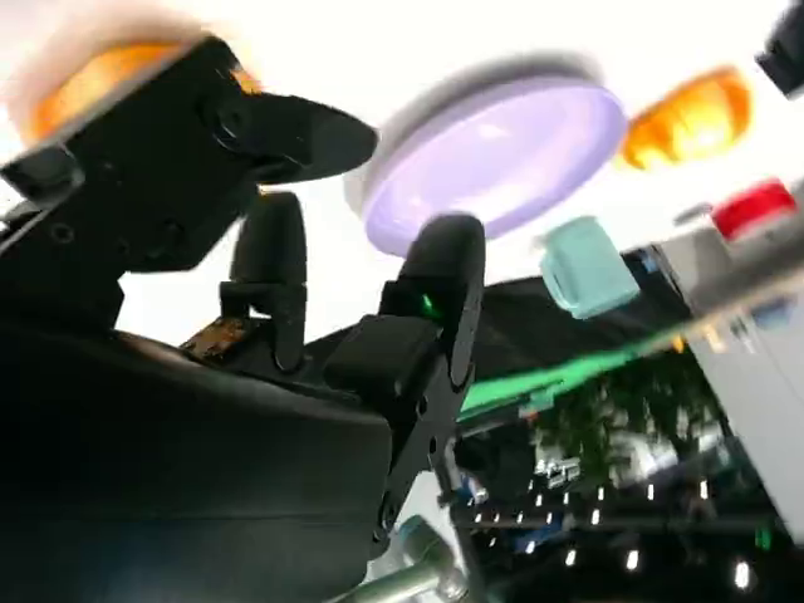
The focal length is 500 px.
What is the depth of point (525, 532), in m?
4.410
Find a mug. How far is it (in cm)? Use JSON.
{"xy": [587, 277], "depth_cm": 52.9}
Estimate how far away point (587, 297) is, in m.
0.523
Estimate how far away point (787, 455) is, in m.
2.028
